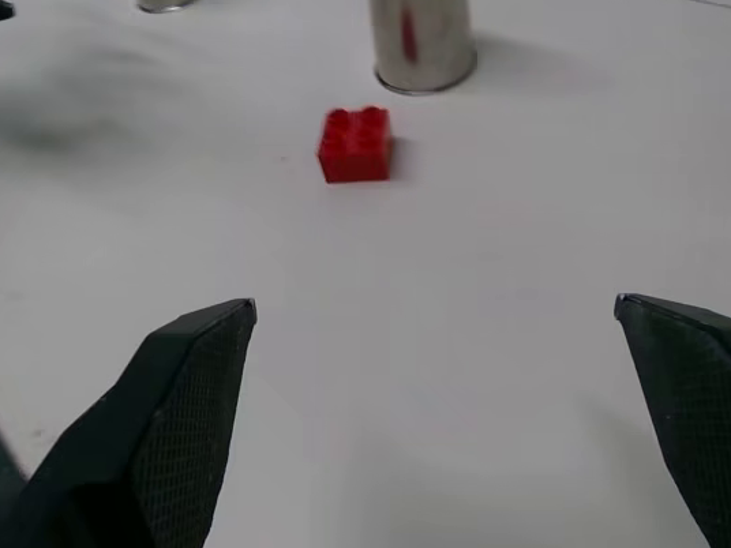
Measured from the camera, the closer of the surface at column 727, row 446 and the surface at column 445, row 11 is the surface at column 727, row 446.
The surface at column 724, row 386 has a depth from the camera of seven centimetres.
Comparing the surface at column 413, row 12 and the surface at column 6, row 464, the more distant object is the surface at column 413, row 12.
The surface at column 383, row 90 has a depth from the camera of thirty-two centimetres.
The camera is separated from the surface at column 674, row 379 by eight centimetres.
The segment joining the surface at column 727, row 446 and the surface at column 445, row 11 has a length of twenty-six centimetres.
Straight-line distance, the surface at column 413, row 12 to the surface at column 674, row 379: twenty-four centimetres.
